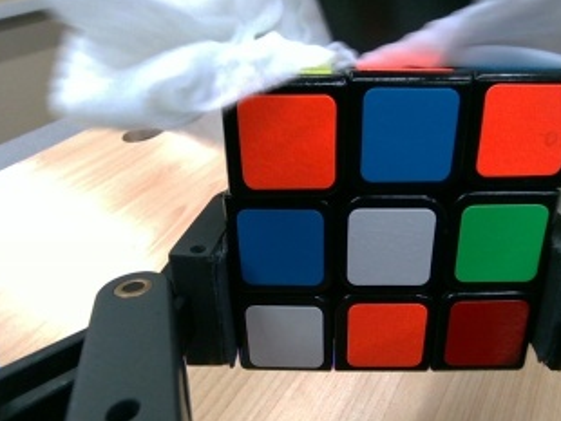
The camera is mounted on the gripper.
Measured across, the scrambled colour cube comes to 6.2 cm.
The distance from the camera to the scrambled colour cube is 7.5 cm.
